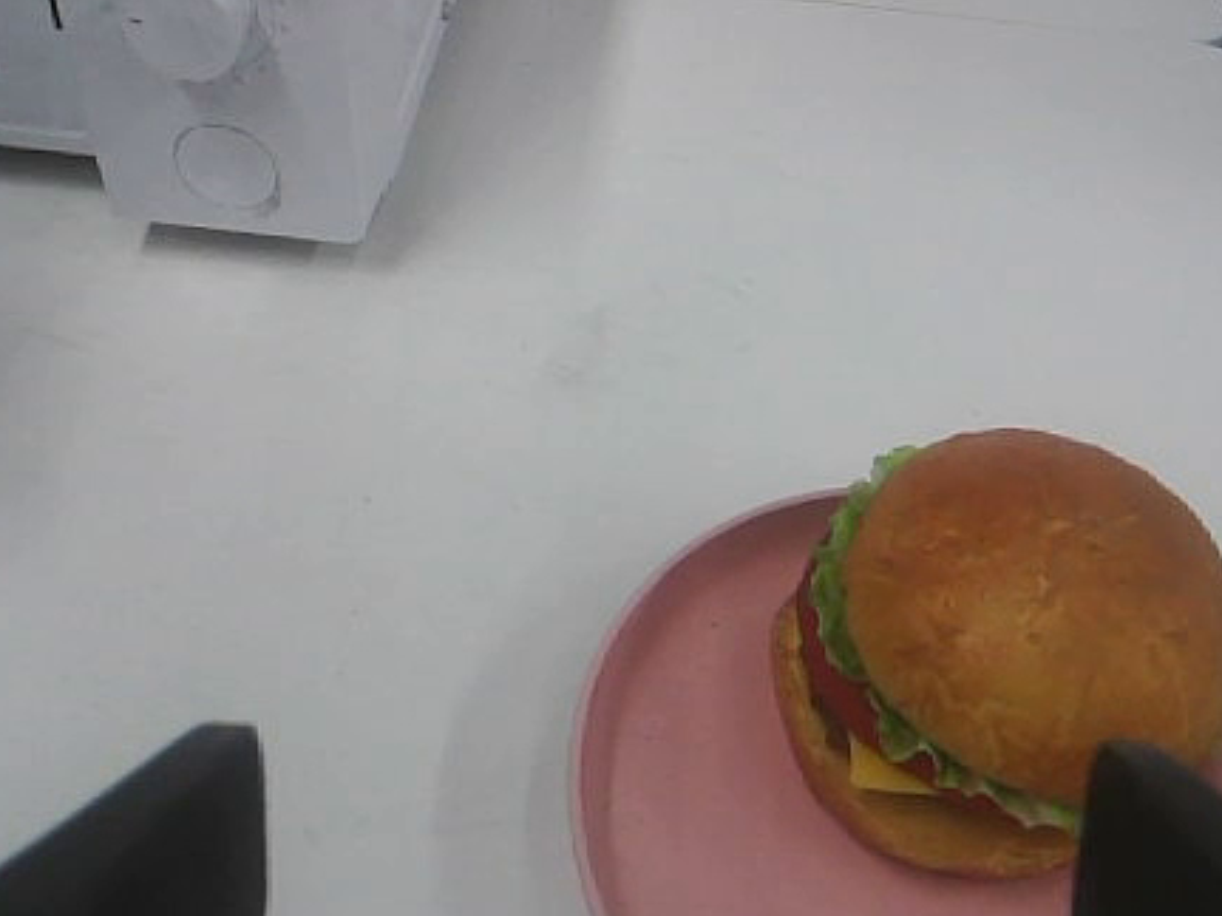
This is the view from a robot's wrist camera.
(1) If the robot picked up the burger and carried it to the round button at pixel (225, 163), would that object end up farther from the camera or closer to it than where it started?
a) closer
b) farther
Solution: b
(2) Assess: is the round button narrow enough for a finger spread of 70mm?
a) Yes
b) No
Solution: a
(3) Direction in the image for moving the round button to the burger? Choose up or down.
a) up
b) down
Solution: b
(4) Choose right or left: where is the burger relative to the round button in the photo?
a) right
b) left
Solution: a
